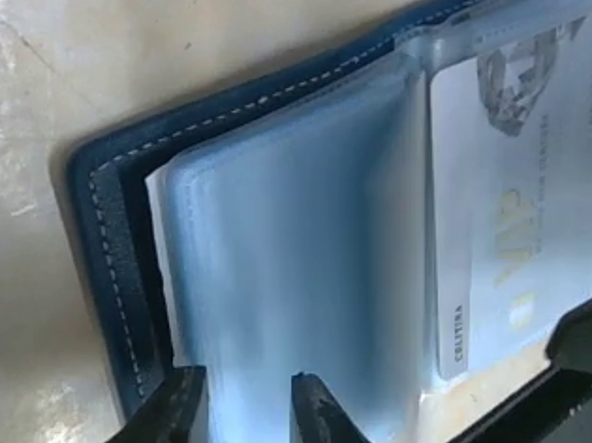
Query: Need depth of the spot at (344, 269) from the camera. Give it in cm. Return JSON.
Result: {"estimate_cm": 17.2}
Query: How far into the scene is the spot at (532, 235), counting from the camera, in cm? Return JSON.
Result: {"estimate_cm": 21.3}
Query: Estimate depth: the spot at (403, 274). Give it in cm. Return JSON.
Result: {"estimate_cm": 18.8}
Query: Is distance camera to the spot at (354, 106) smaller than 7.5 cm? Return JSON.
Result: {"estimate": false}
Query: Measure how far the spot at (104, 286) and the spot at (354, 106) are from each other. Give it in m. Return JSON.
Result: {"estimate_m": 0.060}
